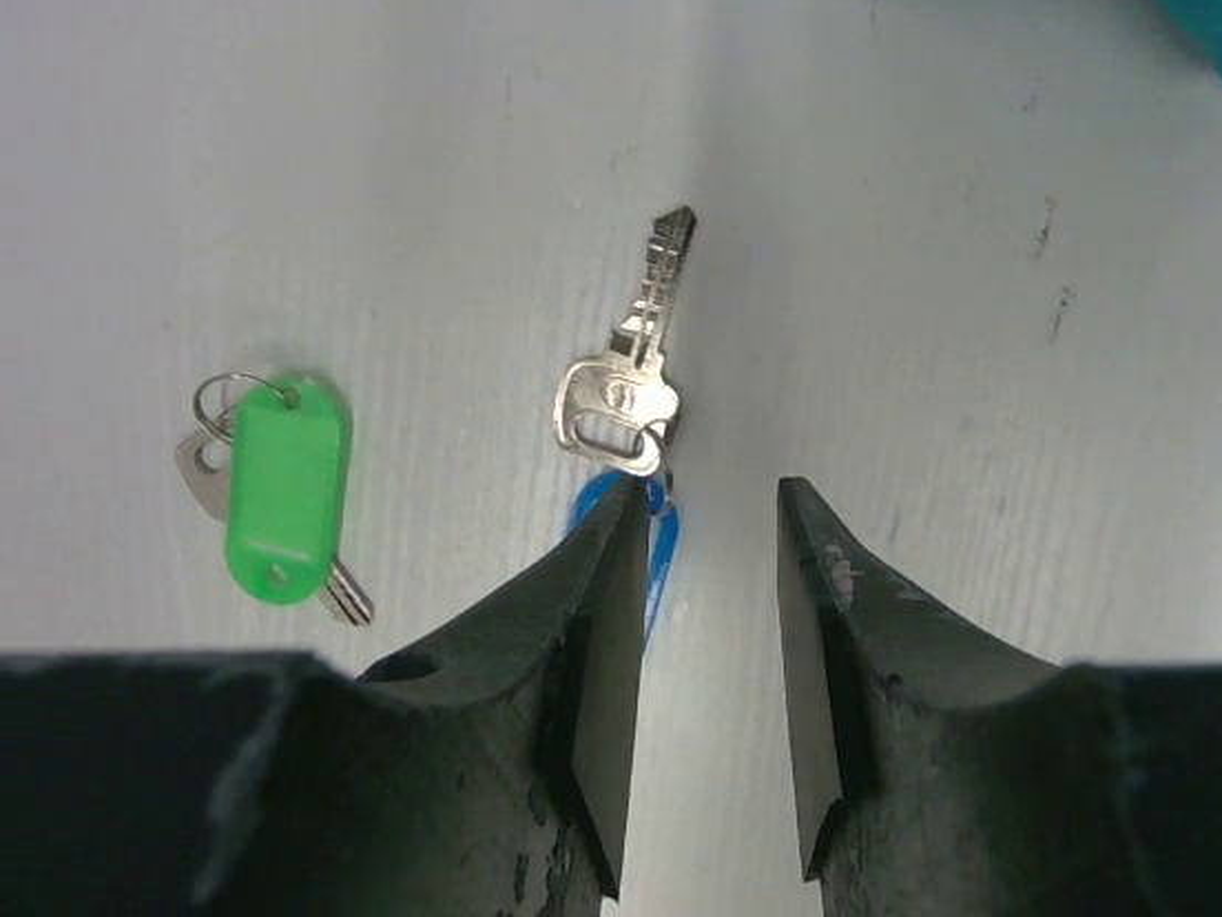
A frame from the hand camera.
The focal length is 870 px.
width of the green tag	2.3cm
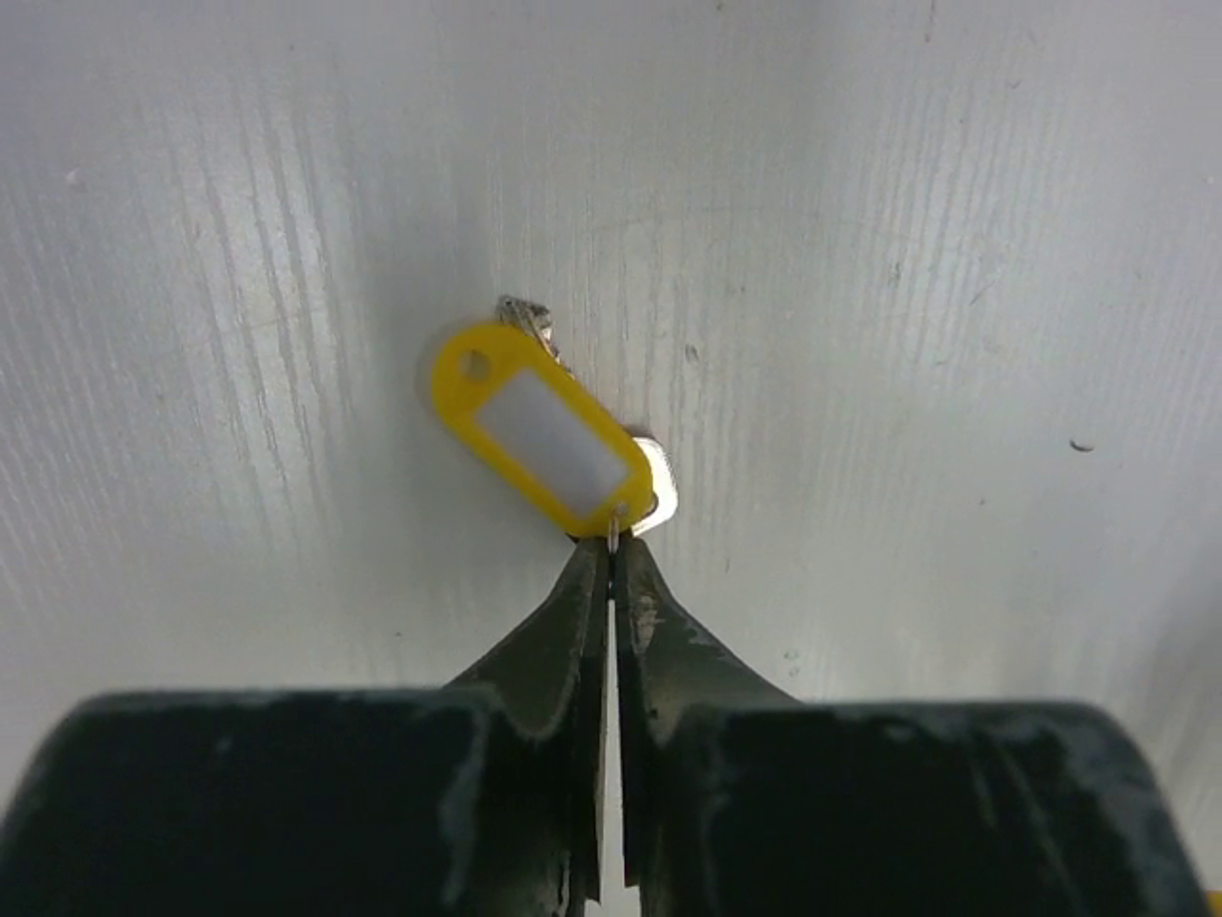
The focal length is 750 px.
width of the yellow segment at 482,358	2.2cm
